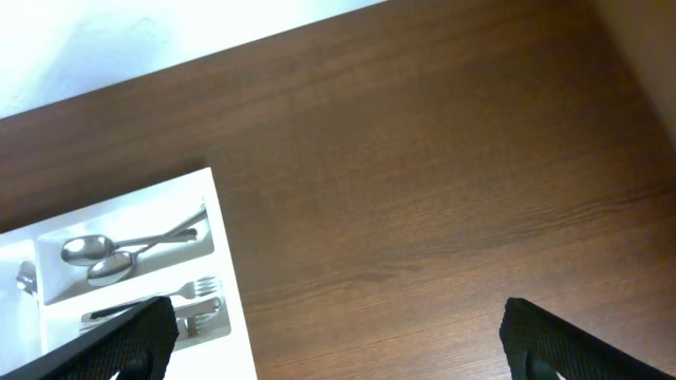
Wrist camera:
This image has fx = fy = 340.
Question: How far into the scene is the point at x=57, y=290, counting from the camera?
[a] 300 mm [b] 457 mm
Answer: b

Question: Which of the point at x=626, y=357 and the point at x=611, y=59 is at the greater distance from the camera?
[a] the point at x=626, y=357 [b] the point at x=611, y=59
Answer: b

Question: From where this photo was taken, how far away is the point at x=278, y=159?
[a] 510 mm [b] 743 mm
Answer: a

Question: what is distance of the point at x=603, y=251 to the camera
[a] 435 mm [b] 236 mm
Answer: a

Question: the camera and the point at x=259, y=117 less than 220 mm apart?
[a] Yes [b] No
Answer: b

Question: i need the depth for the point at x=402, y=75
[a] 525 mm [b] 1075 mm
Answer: a

